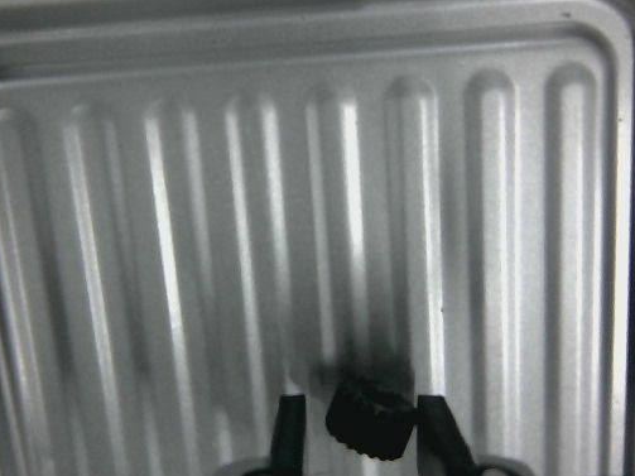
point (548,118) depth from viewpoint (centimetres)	15.1
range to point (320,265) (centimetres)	15.8
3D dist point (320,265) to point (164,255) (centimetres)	4.2
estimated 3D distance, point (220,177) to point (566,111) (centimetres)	9.1
